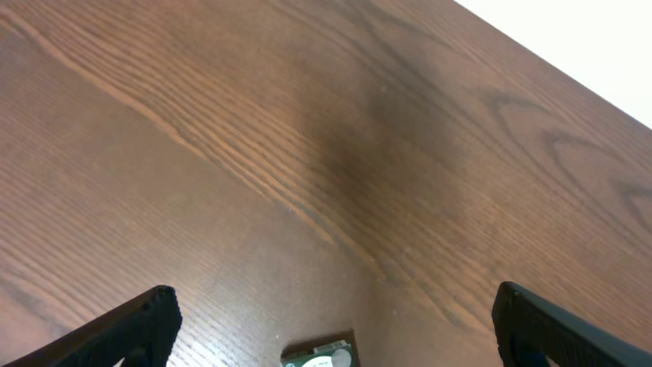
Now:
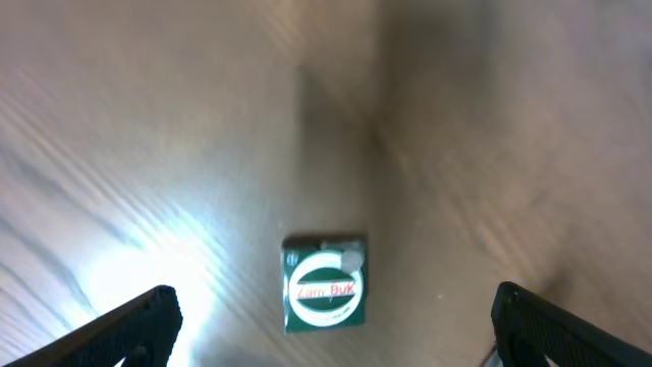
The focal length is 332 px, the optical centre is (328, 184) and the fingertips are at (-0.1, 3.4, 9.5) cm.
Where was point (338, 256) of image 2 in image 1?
[329, 358]
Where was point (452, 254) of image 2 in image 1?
[432, 334]
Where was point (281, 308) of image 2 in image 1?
out of view
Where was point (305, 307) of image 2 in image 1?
out of view
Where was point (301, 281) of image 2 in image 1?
out of view
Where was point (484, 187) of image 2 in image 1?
[444, 267]
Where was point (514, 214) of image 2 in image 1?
[478, 285]
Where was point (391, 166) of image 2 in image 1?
[361, 267]
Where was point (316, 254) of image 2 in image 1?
[310, 360]
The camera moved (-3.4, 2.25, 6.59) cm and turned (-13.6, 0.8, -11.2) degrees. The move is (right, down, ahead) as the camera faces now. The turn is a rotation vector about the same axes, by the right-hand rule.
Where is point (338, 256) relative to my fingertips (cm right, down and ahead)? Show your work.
Same point in image 1: (329, 358)
Lens distortion: small
Without the rotation = (329, 358) rotated by (13.6, -0.8, 11.2) degrees = (301, 264)
Shift in x = 301 - 338 = -37 px
Pixels from centre = 301 - 328 = -27 px
Depth = (focal length · move right - pixels from centre · move ahead) / shift = (332 · (-3.4) - (-27) · 6.59) / (-37) = (-1128.8 - (-177.93)) / (-37) = -950.87 / (-37) = 25.7 cm
Right of the camera = (x - centre x) · depth / focal length = (338 - 328) · 25.7 / 332 = 0.8 cm
Down from the camera = (y - centre y) · depth / focal length = (256 - 184) · 25.7 / 332 = 5.6 cm
Offset = (right, down, depth) - fingertips = (0.8, 5.6, 25.7) - (-0.1, 3.4, 9.5) = (0.9, 2.2, 16.2) cm
Between the fingers? no
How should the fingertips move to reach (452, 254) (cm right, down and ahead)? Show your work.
Same point in image 1: (432, 334)
Lens distortion: small
Without the rotation = (432, 334) rotated by (13.6, -0.8, 11.2) degrees = (398, 262)
Shift in x = 398 - 452 = -54 px
Pixels from centre = 398 - 328 = 70 px
Depth = (focal length · move right - pixels from centre · move ahead) / shift = (332 · (-3.4) - 70 · 6.59) / (-54) = (-1128.8 - 461.3) / (-54) = -1590.1 / (-54) = 29.4 cm
Right of the camera = (x - centre x) · depth / focal length = (452 - 328) · 29.4 / 332 = 11.0 cm
Down from the camera = (y - centre y) · depth / focal length = (254 - 184) · 29.4 / 332 = 6.2 cm
Offset = (right, down, depth) - fingertips = (11.0, 6.2, 29.4) - (-0.1, 3.4, 9.5) = (11.1, 2.8, 19.9) cm
Between the fingers? no
